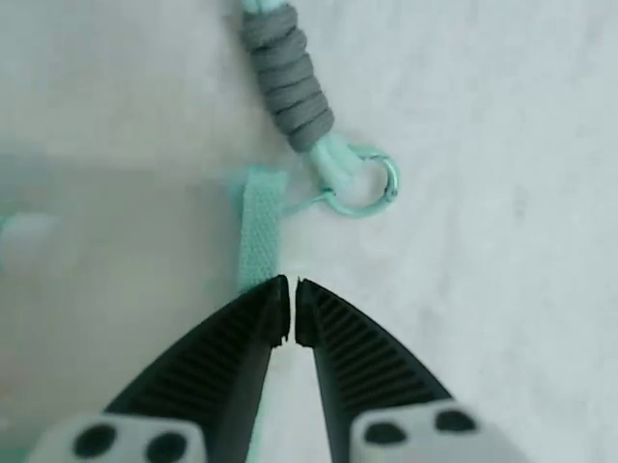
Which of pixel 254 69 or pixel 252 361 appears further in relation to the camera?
pixel 254 69

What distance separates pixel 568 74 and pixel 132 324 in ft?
0.61

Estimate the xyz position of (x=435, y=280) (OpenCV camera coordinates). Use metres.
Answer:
(0.048, 0.020, 0.183)

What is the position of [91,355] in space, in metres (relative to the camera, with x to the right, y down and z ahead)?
(-0.088, 0.047, 0.167)

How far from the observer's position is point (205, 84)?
0.15m

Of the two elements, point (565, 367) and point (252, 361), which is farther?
point (565, 367)

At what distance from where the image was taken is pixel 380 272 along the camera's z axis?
17.7cm

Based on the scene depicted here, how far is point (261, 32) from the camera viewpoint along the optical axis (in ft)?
0.46

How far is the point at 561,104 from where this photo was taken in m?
0.16

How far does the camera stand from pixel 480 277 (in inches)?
7.29

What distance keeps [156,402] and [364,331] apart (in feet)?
0.17

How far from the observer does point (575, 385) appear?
201mm

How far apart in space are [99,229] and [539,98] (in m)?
0.17

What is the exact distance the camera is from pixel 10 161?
0.504 ft

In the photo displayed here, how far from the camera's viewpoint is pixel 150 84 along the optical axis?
14.9cm

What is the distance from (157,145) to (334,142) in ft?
0.20

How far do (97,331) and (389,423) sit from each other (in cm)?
13.2

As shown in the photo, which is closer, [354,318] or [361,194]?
[354,318]

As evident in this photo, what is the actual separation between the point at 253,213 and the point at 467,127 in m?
0.09

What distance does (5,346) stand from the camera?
0.17m

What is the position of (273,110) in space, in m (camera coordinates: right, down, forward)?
(-0.016, -0.042, 0.149)
